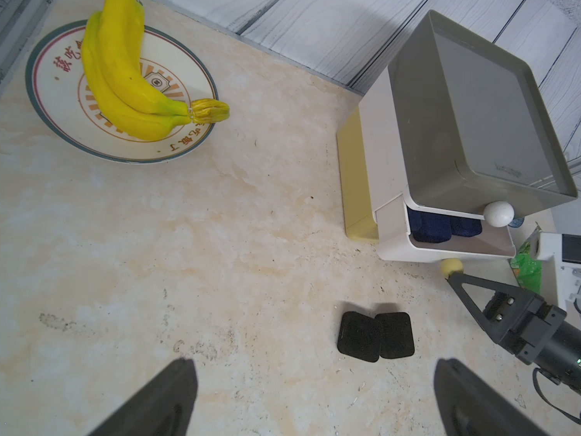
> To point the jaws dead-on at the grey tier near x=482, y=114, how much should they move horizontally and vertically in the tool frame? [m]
right 0.19 m, up 0.05 m
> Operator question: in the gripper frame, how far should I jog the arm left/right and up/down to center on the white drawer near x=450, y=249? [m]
right 0.19 m, down 0.10 m
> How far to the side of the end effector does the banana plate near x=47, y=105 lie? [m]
left 0.29 m
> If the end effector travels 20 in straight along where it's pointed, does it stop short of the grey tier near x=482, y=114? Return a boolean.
false
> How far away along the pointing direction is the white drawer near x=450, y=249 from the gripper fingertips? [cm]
23 cm
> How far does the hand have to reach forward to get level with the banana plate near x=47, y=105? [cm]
25 cm
